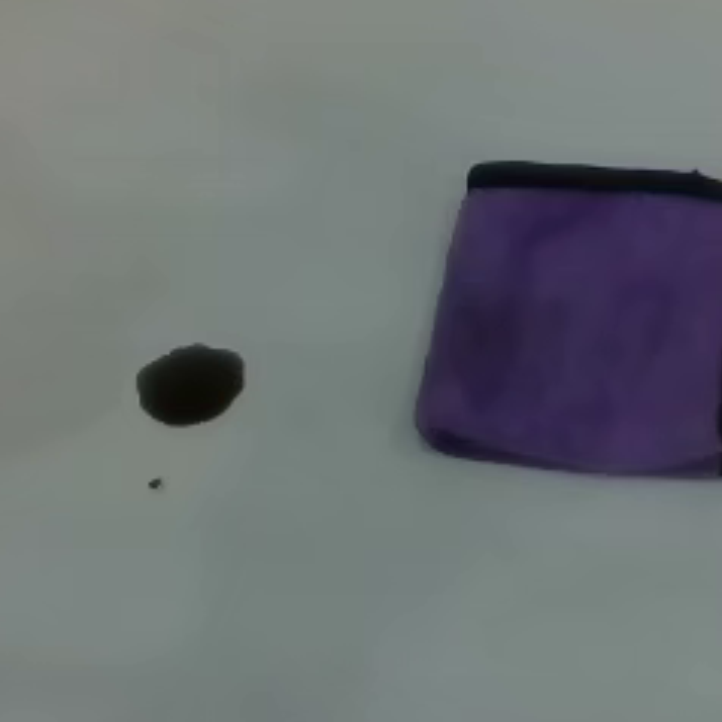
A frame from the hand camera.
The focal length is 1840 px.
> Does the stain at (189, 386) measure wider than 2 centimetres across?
yep
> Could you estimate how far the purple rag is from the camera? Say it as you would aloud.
sixty centimetres
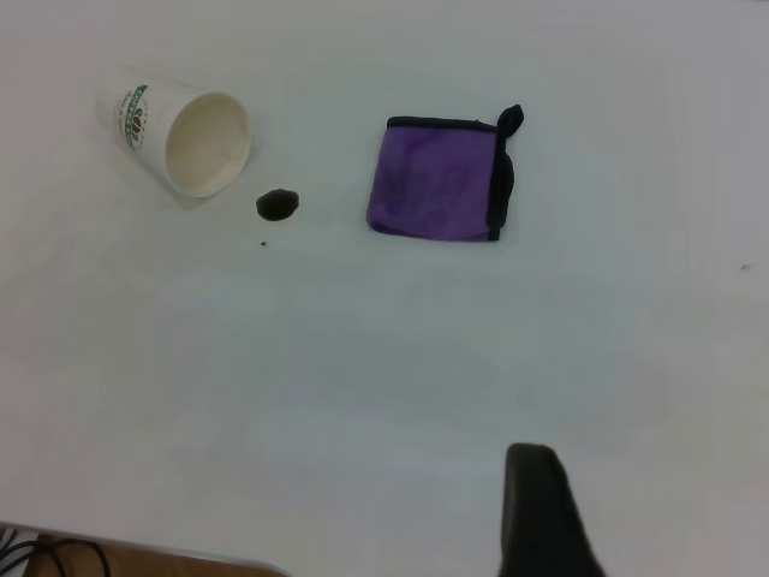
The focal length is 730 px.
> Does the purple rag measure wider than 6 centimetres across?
yep
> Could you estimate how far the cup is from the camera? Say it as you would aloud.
sixty centimetres
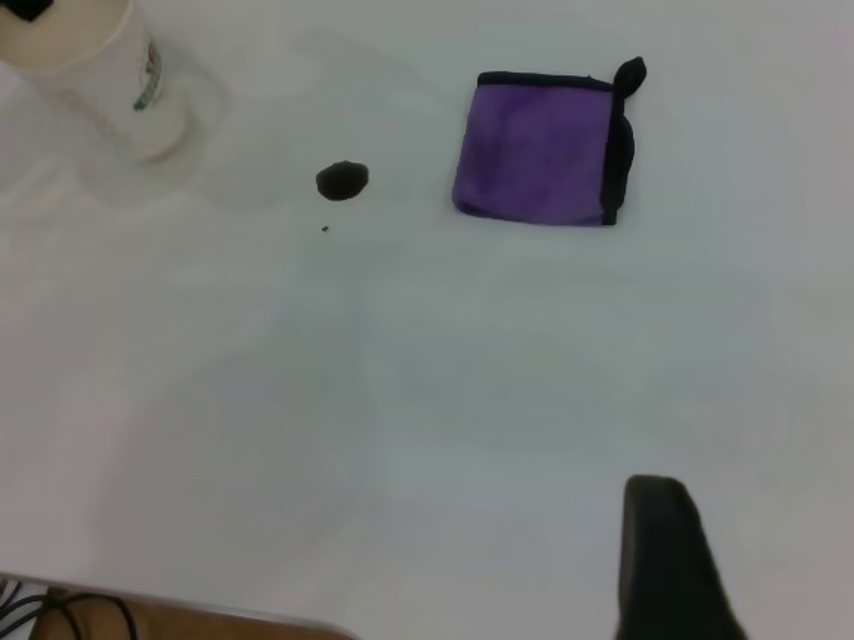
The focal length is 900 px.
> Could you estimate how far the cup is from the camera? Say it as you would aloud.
fifty-four centimetres
